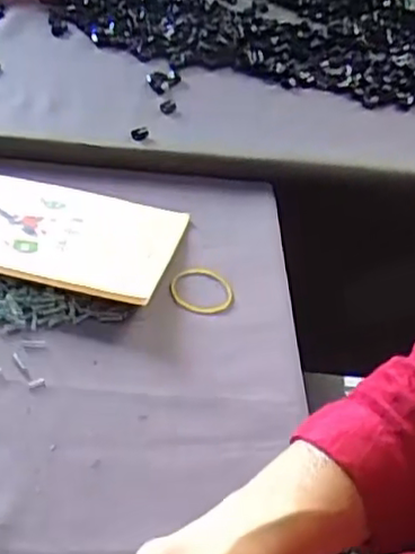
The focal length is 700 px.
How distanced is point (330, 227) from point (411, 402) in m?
0.380

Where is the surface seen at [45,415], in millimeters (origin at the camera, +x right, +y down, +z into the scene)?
(-98, 84, 415)

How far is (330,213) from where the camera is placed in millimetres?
685

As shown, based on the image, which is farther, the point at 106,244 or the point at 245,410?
the point at 106,244

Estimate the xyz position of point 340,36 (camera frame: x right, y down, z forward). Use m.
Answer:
(0.156, -0.283, 0.926)

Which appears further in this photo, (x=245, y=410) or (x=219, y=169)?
(x=219, y=169)

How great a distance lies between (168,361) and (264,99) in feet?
1.316

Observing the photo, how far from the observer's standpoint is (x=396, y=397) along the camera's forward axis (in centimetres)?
33.7

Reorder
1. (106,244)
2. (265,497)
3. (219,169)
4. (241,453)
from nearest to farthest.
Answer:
(265,497)
(241,453)
(106,244)
(219,169)

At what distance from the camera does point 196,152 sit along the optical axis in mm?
680

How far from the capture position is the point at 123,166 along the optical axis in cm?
65.6

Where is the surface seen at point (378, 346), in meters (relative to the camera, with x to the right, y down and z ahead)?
(0.199, 0.084, 0.849)

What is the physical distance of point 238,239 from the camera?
595mm

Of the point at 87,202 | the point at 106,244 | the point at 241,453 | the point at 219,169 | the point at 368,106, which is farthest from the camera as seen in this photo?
the point at 368,106

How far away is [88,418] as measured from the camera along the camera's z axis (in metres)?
0.420

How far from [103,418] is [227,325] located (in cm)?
12.7

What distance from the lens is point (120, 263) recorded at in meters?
0.524

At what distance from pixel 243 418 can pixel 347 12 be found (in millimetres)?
704

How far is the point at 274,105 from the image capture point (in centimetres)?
77.6

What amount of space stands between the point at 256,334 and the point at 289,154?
0.881ft

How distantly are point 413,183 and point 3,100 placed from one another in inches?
15.91

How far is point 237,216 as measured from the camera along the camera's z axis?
24.87 inches

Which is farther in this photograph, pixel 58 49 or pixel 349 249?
pixel 58 49
